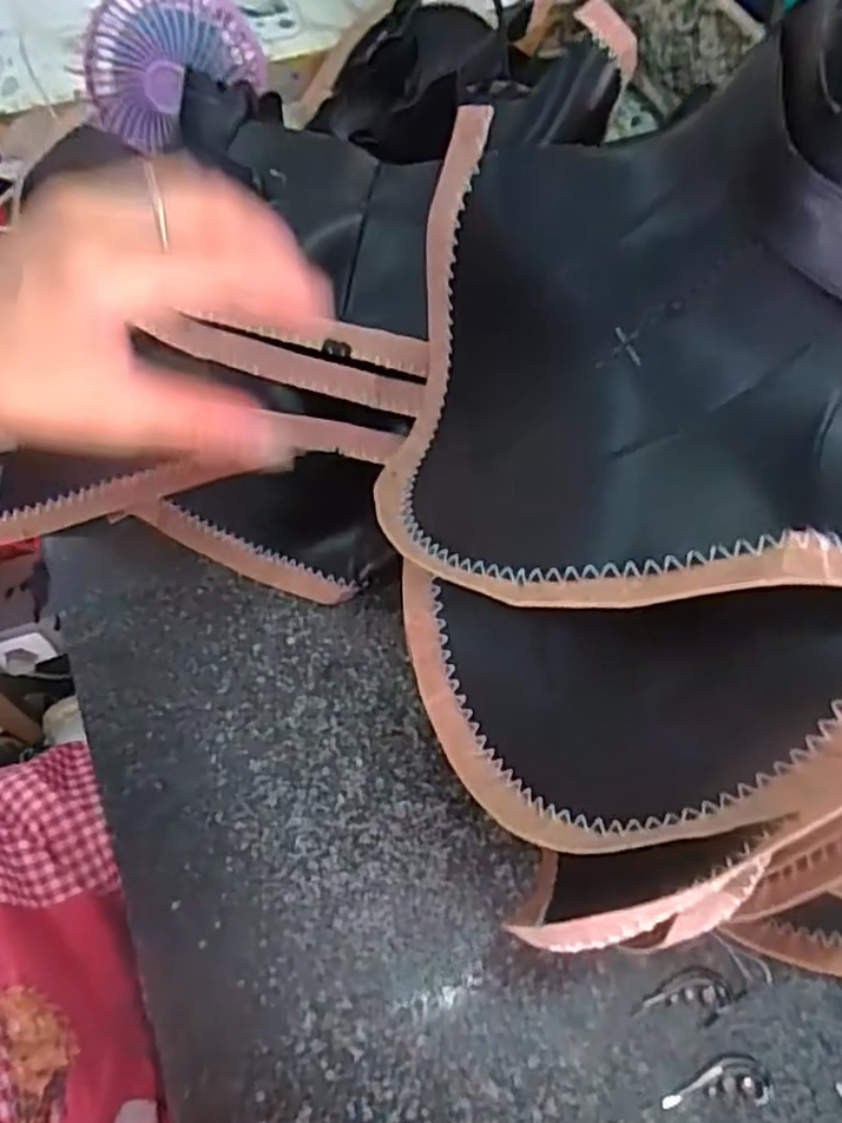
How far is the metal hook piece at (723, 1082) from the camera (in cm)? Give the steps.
Endpoints: (662, 1097), (772, 1089)
Real span ≈ 4.3 cm
Span in pixels = √((772 - 662)² + (1097 - 1089)²) = 110 px
Focal length ≈ 820 px
Depth = focal length × real span / span in pixels = 820 × 4.3 / 110 = 32.1 cm
